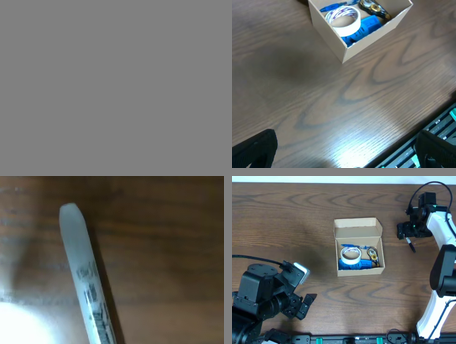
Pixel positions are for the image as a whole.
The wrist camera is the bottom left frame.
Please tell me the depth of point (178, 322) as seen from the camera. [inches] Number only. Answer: 5.1
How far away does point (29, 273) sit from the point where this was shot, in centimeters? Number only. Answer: 12.1
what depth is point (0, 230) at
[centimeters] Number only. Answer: 11.7
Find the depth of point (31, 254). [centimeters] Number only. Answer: 12.0
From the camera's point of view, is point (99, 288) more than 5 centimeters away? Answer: yes
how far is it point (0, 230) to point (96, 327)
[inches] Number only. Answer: 2.4
